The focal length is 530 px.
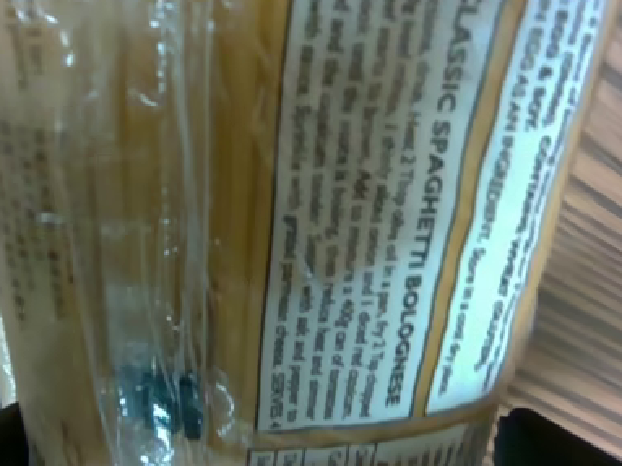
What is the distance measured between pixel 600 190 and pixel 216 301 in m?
0.067

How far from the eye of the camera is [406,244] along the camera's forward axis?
6.3 cm

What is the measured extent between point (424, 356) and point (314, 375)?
1.5 cm

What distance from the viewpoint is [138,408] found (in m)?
0.066

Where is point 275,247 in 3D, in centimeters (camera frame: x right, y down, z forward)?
(-0.4, 0.2, 6.1)

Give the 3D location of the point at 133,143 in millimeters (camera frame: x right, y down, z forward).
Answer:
(-20, -10, 57)

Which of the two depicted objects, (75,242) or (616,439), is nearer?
(75,242)

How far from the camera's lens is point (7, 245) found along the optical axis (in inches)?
2.42

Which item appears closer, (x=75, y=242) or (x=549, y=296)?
(x=75, y=242)

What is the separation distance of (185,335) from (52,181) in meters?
0.024

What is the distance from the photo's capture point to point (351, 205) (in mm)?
61

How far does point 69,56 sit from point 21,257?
0.025 m

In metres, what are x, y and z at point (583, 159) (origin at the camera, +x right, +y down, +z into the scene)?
(0.044, -0.012, 0.087)

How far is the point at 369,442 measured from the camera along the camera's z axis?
7.2 cm

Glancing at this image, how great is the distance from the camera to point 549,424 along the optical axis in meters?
0.084

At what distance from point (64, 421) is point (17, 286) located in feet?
0.065

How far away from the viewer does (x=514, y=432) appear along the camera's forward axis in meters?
0.091

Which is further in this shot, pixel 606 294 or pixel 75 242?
pixel 606 294

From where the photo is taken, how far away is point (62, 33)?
54mm

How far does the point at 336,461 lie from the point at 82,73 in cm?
5.8

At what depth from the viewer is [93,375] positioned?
0.065m
